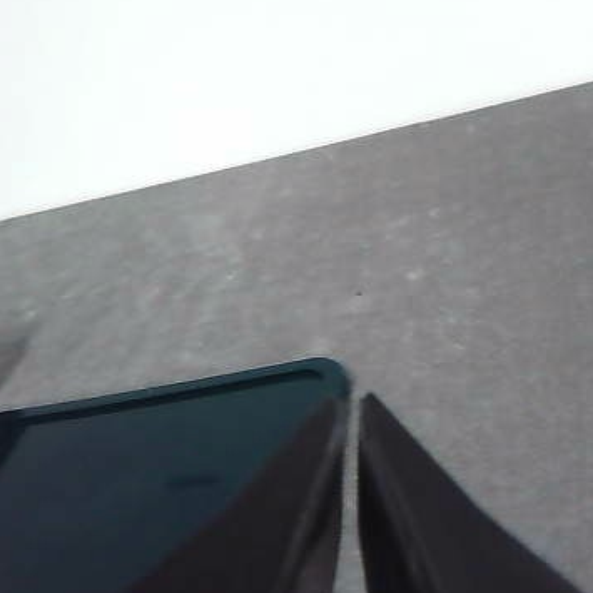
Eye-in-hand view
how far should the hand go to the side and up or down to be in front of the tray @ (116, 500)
left: 12.4 cm, then down: 20.5 cm
